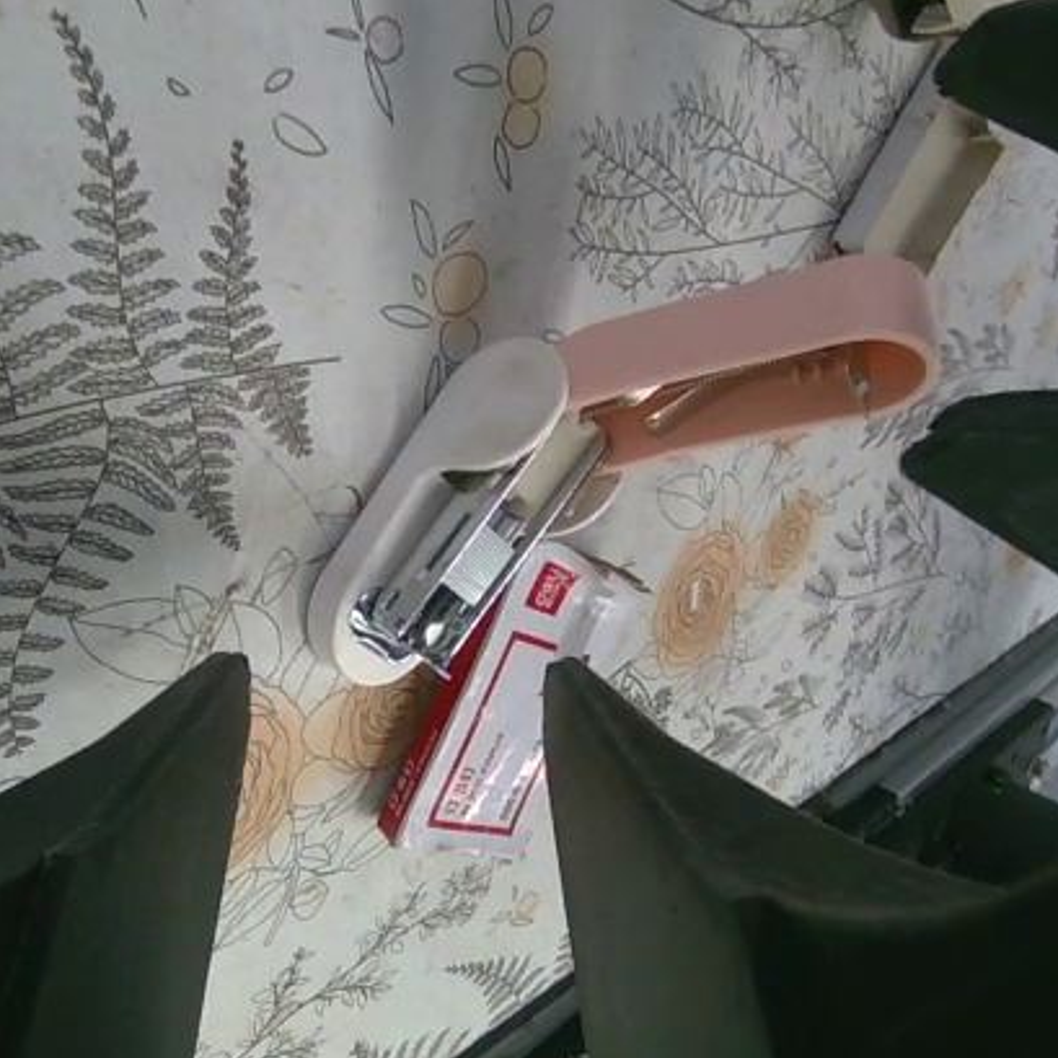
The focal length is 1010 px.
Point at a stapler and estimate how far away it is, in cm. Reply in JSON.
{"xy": [531, 433], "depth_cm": 16.3}
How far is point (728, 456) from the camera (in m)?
0.25
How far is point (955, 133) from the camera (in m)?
0.27
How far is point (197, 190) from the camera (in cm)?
13.9
